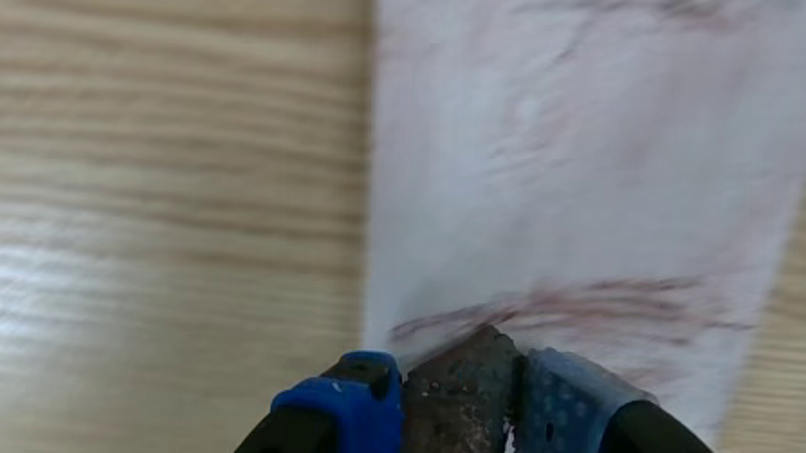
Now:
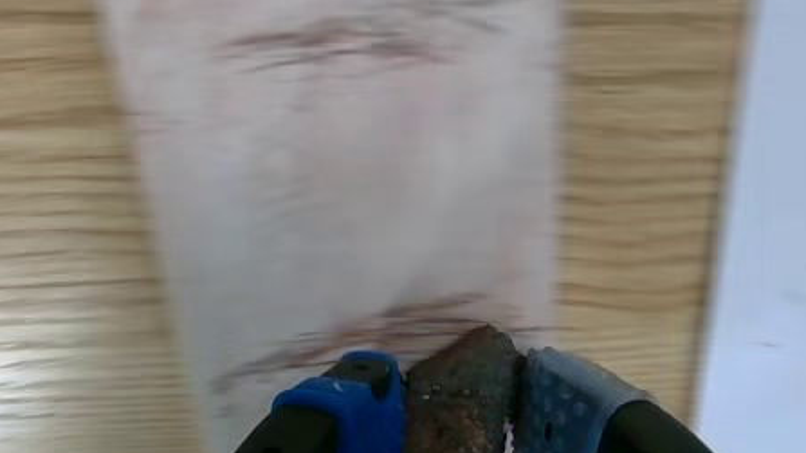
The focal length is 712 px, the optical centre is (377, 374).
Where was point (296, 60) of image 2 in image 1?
[567, 6]
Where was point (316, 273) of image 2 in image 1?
[525, 235]
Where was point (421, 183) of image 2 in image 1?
[660, 158]
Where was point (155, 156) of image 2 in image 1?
[389, 85]
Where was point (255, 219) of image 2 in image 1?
[477, 168]
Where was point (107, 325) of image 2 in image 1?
[276, 256]
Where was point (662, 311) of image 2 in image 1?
out of view
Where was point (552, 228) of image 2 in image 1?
[781, 226]
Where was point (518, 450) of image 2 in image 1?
on the gripper
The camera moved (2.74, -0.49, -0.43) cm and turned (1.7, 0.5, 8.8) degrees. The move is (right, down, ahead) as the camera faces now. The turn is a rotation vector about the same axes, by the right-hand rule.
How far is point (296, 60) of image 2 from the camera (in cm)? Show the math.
Same point in image 1: (567, 6)
Lens distortion: small
Without the rotation = (567, 6) rotated by (-1.7, -0.5, -8.8) degrees = (502, 9)
Disparity in x = 502 - 296 = 206 px
Pixels from centre = 502 - 377 = 125 px
Depth = (focal length * move right - pixels from centre * move ahead) / disparity = (712 * 2.74 - 125 * (-0.43)) / 206 = (1950.88 - (-53.75)) / 206 = 2004.63 / 206 = 9.7 cm
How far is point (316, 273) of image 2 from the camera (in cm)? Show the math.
Same point in image 1: (525, 235)
Lens distortion: small
Without the rotation = (525, 235) rotated by (-1.7, -0.5, -8.8) degrees = (497, 237)
Disparity in x = 497 - 316 = 181 px
Pixels from centre = 497 - 377 = 120 px
Depth = (focal length * move right - pixels from centre * move ahead) / disparity = (712 * 2.74 - 120 * (-0.43)) / 181 = (1950.88 - (-51.6)) / 181 = 2002.48 / 181 = 11.1 cm
